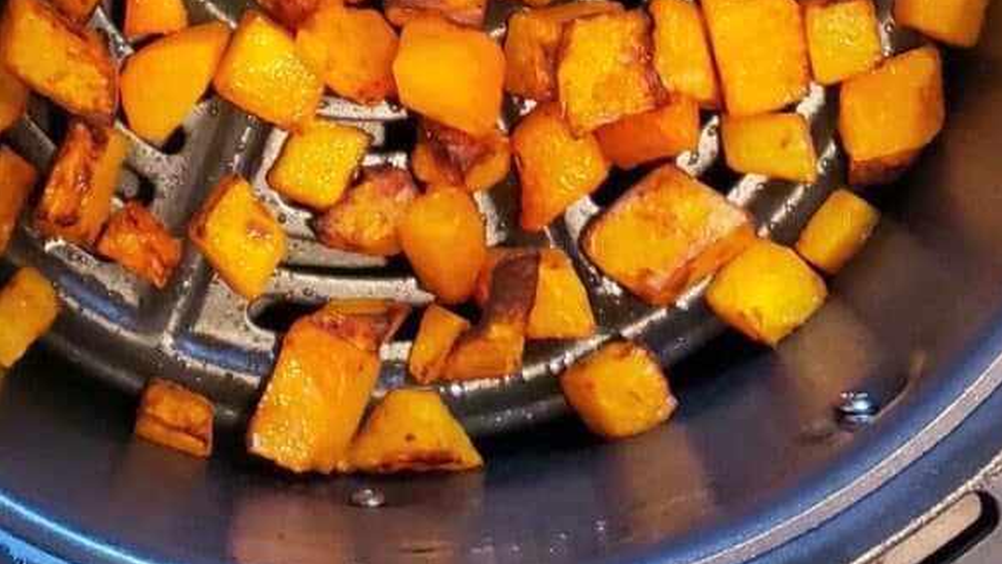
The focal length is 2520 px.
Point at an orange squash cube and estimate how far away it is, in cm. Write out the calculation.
Position in the image: (664, 235)
Edge pixels: (587, 256), (745, 214)
Size in pixels = sqrt((745 - 587)^2 + (256 - 214)^2) = 163 px
True size: about 2.4 cm
Depth = focal length * true size / size in pixels = 2520 * 2.4 / 163 = 37.1 cm
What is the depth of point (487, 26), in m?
0.38
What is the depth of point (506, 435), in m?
0.38
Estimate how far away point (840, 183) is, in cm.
37.9
